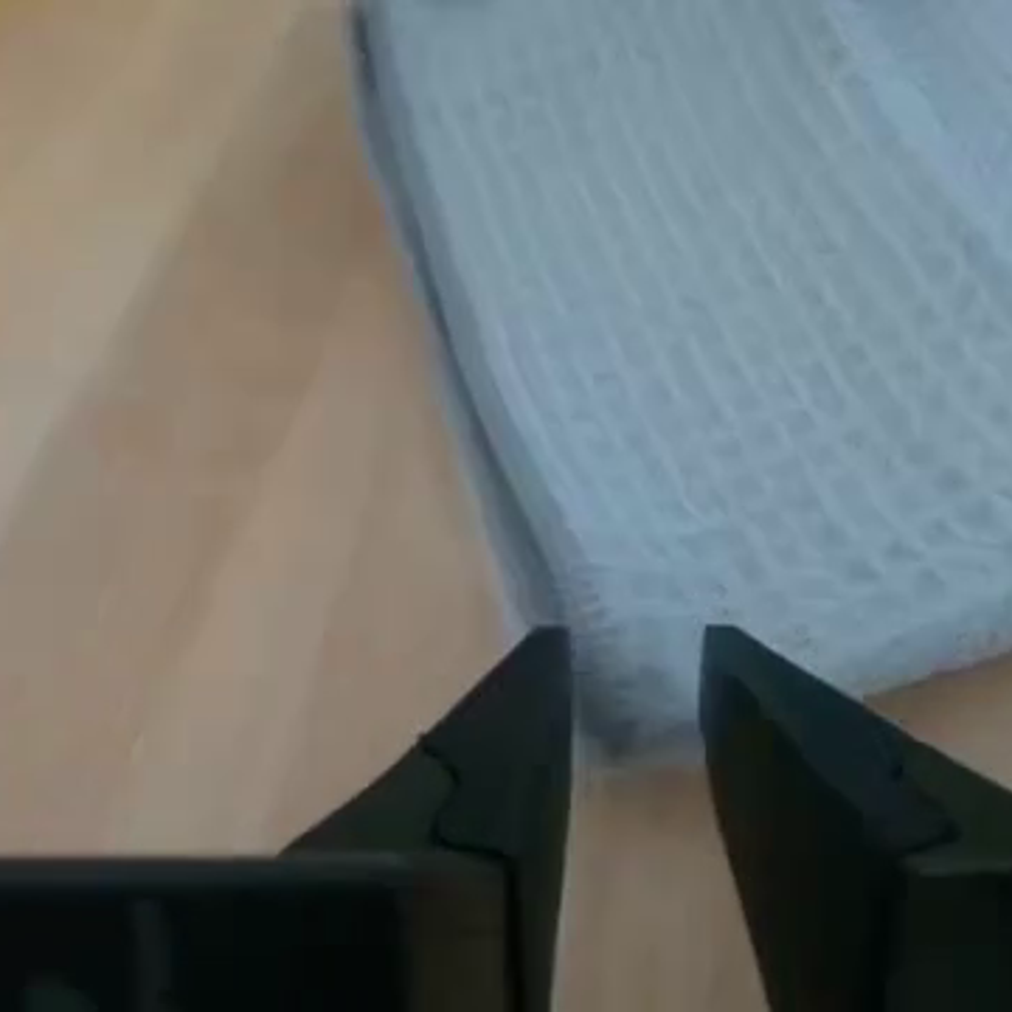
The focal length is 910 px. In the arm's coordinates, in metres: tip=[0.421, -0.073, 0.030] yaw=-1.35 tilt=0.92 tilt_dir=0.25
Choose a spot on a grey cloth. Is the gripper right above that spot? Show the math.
Grey cloth: at (945, 335)
Spot straight below the gripper: (631, 754)
Gap right in the image ≈ 0.059 m
Gap up in the image ≈ 0.071 m
Image right, in the arm's axes = (cos(yaw), sin(yaw)) = (cos(-1.35), sin(-1.35)) = (0.219, -0.976)
Image up, in the arm's axes = (-sin(yaw), cos(yaw)) = (0.976, 0.219)
Move = gap right * image right + gap up * image up = 0.059 * (0.219, -0.976) + 0.071 * (0.976, 0.219) = (0.082, -0.042) m
New position = tip + move = (0.421, -0.073) + (0.082, -0.042) = (0.503, -0.115) m
Length of the move = sqrt(0.082^2 + (-0.042)^2) = 0.092 m
Lined up (within 0.02 m)? 0.092 >= 0.02, so no
